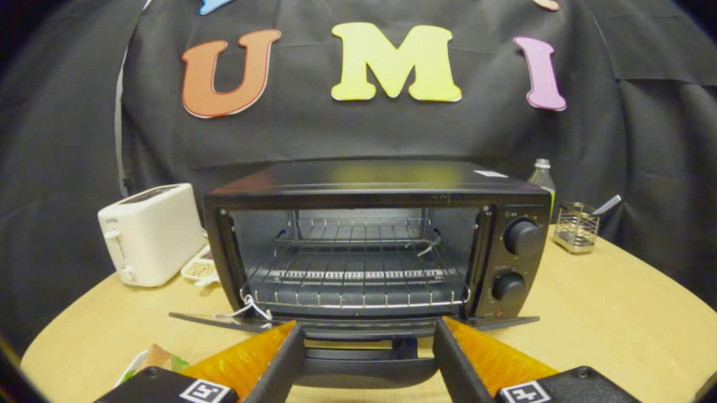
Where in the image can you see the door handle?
[368,366]

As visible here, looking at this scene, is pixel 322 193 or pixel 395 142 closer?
pixel 322 193

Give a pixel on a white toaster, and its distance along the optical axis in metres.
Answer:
(149, 236), 0.350 metres

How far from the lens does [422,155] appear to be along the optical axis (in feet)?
2.18

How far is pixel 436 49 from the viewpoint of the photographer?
0.65 meters

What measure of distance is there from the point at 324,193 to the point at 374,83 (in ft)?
1.83

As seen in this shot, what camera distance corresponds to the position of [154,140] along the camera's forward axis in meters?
0.64

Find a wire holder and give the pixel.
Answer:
(576, 226)

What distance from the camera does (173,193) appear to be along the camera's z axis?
421 mm

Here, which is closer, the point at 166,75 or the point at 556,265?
the point at 556,265

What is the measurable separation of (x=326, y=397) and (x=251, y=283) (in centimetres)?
15.0

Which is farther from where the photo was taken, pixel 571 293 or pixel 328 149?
pixel 328 149

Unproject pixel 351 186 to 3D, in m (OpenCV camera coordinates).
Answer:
(-0.006, -0.014, 0.225)

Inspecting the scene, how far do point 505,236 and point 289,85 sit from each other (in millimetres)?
653

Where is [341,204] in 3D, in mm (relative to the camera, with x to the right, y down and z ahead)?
(-13, 2, 216)

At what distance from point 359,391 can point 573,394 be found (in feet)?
0.67

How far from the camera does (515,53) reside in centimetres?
63.7

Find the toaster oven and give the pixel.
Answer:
(375, 249)

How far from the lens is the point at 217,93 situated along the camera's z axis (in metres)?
0.64

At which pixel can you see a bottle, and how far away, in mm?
[543, 178], 409 mm

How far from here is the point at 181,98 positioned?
634 millimetres

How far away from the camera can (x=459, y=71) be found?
2.137 feet

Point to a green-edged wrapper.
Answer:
(149, 359)
